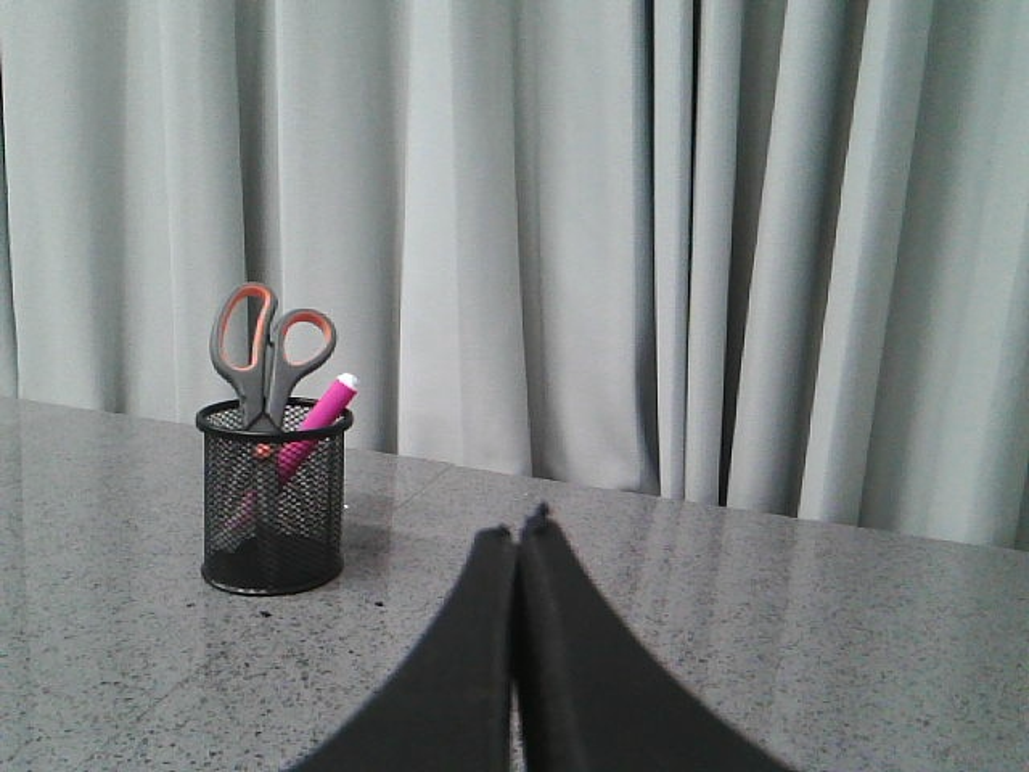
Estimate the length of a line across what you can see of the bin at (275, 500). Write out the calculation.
Actual span ~ 9.3 cm
Edges: (275, 435), (280, 594)
Span in the image = sqrt((280 - 275)**2 + (594 - 435)**2) = 159 px
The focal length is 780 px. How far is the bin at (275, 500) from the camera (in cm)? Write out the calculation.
Distance from the camera = focal length * actual span / span in the image = 780 * 9.3 / 159 = 45.6 cm
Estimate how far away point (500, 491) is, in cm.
65.5
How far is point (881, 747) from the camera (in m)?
0.353
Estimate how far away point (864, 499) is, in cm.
67.9
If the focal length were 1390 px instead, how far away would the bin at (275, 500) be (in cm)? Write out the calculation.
Distance from the camera = focal length * actual span / span in the image = 1390 * 9.3 / 159 = 81.3 cm
